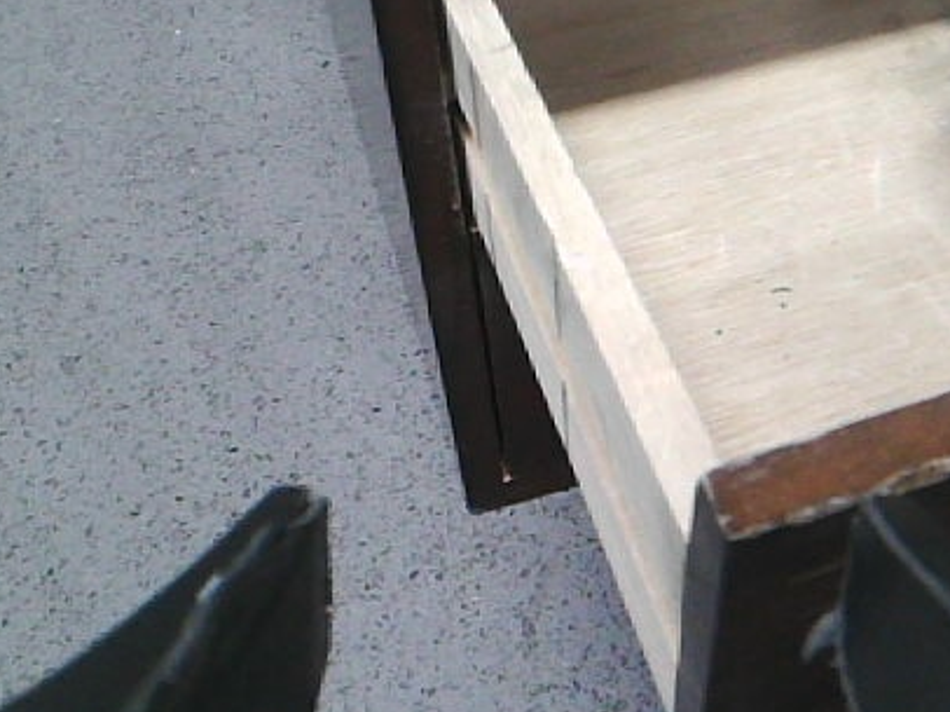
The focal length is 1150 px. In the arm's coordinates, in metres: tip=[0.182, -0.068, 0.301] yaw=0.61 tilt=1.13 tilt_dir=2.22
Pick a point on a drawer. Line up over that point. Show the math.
Drawer: at (822, 197)
Going straight down, the gripper lands: below the image
Error right in the image ≈ 0.050 m
Error up in the image ≈ 0.134 m
Image right, in the arm's axes = (cos(yaw), sin(yaw)) = (cos(0.61), sin(0.61)) = (0.820, 0.573)
Image up, in the arm's axes = (-sin(yaw), cos(yaw)) = (-0.573, 0.820)
Move = error right × image right + error up × image up = 0.050 × (0.820, 0.573) + 0.134 × (-0.573, 0.820) = (-0.036, 0.139) m
Target = tip + move = (0.182, -0.068) + (-0.036, 0.139) = (0.146, 0.071) m
Distance to move = √((-0.036)² + 0.139²) = 0.144 m
Already lined up (within 0.02 m)? 0.144 ≥ 0.02, so no
